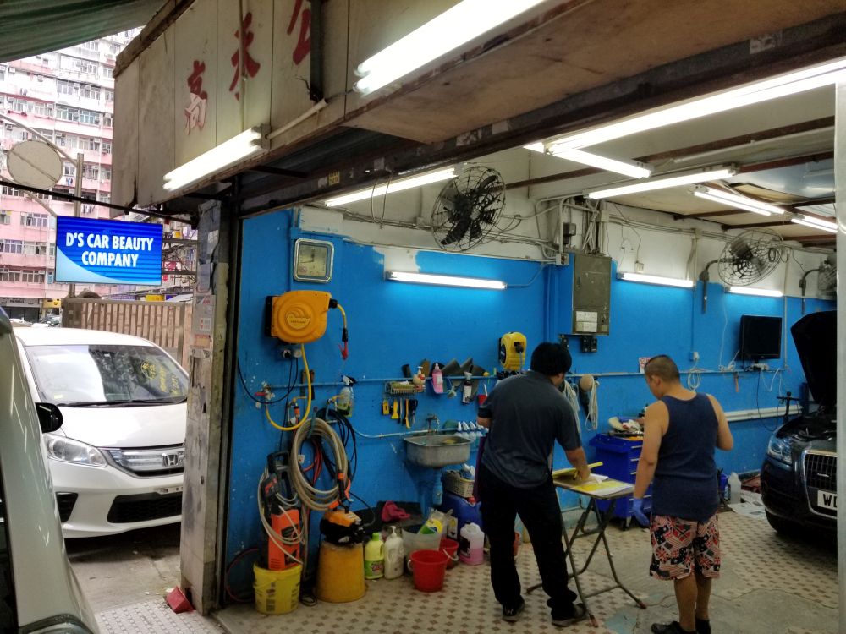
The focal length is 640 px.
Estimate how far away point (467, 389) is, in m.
5.062
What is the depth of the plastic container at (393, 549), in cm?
438.8
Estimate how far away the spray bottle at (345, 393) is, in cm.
444.8
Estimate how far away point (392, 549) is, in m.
4.333
